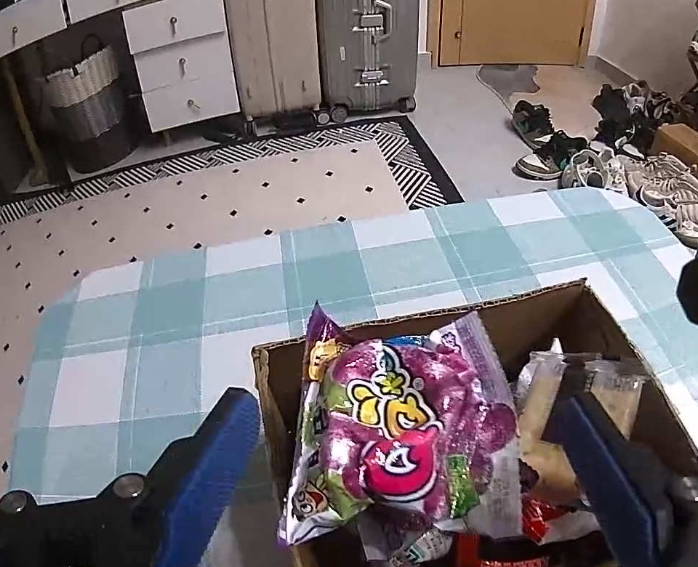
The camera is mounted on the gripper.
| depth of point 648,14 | 1.69 meters |
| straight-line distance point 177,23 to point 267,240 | 1.43 meters |
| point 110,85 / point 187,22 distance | 0.48 meters |
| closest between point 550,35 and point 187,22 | Point 187,22 |
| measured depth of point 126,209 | 1.56 meters |
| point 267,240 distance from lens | 0.51 meters |
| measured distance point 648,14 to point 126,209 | 2.70 meters |
